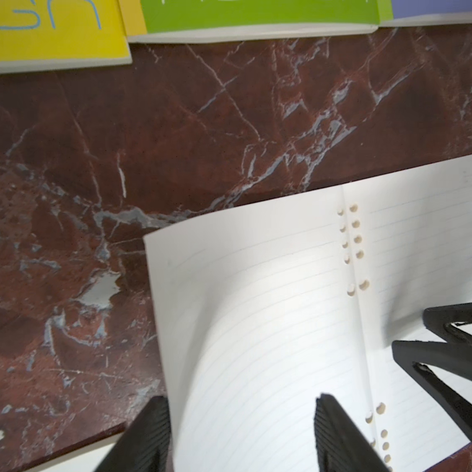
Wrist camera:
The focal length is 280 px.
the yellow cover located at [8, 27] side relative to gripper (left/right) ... left
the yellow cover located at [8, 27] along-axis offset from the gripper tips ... 8.2 cm
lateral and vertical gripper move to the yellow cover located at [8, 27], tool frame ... 9.8 cm left, 11.3 cm up
